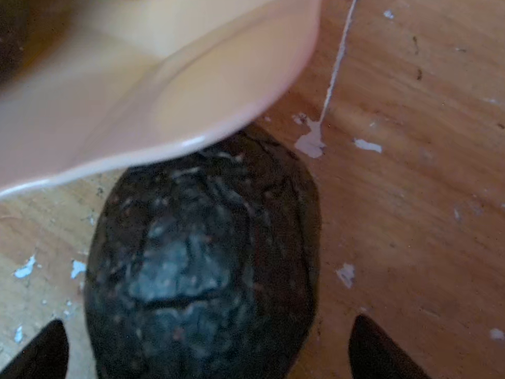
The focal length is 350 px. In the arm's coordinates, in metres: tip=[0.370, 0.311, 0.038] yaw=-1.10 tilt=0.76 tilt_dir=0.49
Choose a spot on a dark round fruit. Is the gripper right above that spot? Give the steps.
Dark round fruit: pixel (202, 264)
Going straight down, the gripper lands at: (213, 337)
Offset right in the image ≈ -0.002 m
Offset up in the image ≈ 0.019 m
Image right, in the arm's axes = (cos(yaw), sin(yaw)) = (cos(-1.10), sin(-1.10)) = (0.454, -0.891)
Image up, in the arm's axes = (-sin(yaw), cos(yaw)) = (0.891, 0.454)
Move = offset right * image right + offset up * image up = -0.002 * (0.454, -0.891) + 0.019 * (0.891, 0.454) = (0.016, 0.010) m
New position = tip + move = (0.370, 0.311) + (0.016, 0.010) = (0.386, 0.321) m
Length of the move = sqrt(0.016^2 + 0.010^2) = 0.019 m
Lined up (within 0.02 m)? 0.019 < 0.02, so yes
